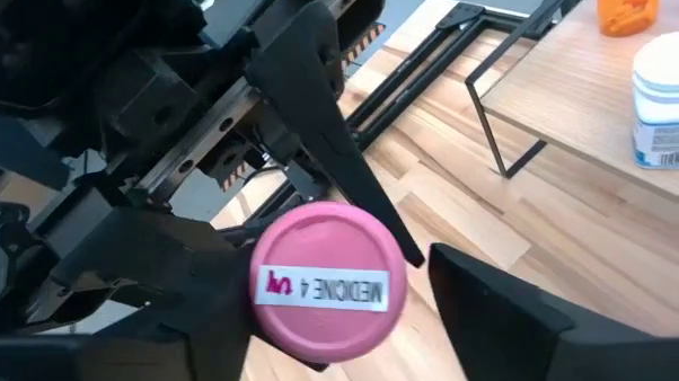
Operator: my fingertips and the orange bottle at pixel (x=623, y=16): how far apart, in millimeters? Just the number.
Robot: 361
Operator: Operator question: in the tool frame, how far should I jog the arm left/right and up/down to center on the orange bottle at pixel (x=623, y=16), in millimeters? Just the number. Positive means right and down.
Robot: (250, -89)
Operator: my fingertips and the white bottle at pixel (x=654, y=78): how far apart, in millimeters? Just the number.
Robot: 225
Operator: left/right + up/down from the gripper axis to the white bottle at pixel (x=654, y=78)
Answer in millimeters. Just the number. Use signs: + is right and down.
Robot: (183, -45)
